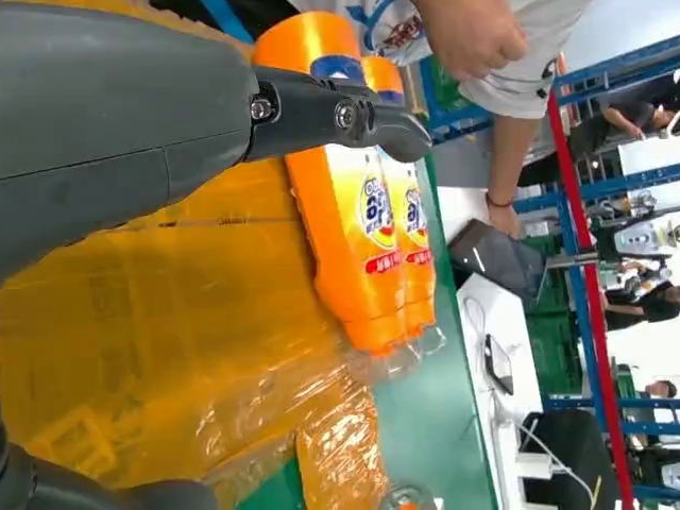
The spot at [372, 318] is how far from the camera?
0.368 m
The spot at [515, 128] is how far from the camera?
0.979 m
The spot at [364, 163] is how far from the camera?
0.359 m
